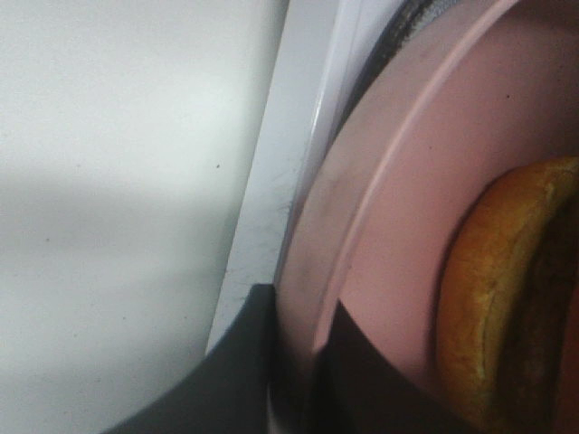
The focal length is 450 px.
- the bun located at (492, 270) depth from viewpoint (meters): 0.14
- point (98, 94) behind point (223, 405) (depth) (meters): 0.08
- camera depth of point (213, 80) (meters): 0.17
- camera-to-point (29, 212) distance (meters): 0.14
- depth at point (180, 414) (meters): 0.06
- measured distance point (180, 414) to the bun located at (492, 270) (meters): 0.11
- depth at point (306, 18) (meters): 0.14
